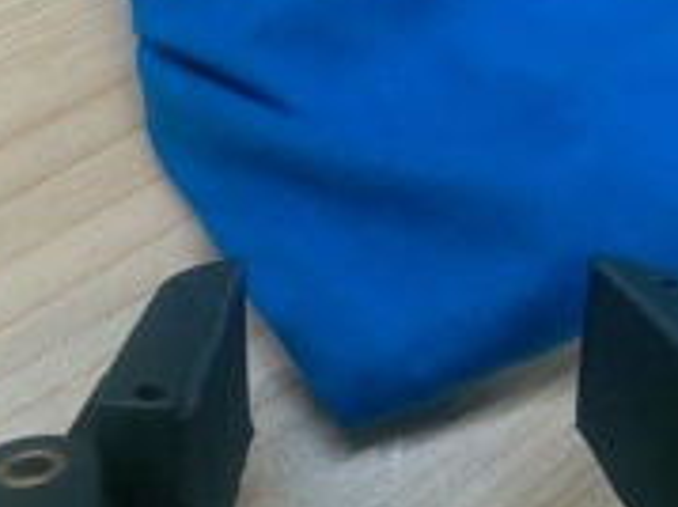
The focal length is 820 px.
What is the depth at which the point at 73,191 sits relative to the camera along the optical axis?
13.8 centimetres

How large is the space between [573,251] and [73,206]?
0.081 m

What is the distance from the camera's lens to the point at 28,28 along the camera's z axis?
0.502ft

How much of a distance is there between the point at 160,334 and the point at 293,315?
2.5 centimetres

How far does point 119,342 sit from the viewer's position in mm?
127

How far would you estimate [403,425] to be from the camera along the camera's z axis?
0.123 metres

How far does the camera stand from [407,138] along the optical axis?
0.116m

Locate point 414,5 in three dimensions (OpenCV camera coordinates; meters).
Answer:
(0.013, -0.043, 0.144)

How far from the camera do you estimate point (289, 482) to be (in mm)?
119

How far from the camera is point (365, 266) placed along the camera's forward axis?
0.105m

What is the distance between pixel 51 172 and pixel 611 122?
9.1 centimetres

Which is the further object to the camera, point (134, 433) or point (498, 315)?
point (498, 315)

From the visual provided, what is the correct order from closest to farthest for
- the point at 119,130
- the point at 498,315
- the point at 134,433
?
the point at 134,433 → the point at 498,315 → the point at 119,130

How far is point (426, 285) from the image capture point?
0.336 ft

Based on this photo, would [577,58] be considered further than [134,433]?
Yes

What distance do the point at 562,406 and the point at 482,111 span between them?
4.6cm

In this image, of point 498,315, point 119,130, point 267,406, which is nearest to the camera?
point 498,315

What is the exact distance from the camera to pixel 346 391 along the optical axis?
0.323 feet

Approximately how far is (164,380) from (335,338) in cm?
3.1

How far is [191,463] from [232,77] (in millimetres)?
81

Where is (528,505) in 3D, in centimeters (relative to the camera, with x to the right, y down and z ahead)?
(2.7, 3.7, 11.8)

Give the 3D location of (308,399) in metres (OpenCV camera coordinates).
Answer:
(-0.005, 0.022, 0.122)
